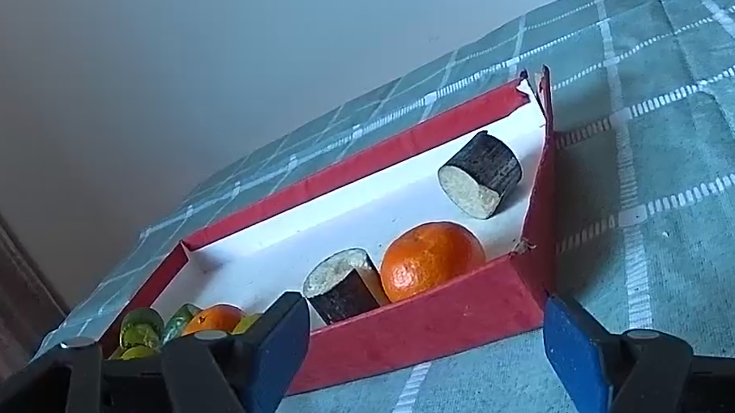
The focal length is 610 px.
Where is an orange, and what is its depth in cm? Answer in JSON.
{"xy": [431, 254], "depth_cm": 24.6}
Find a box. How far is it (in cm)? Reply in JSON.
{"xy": [260, 250], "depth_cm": 45.1}
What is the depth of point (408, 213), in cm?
37.1
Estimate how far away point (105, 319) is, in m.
0.532
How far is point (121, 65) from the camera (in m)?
1.002
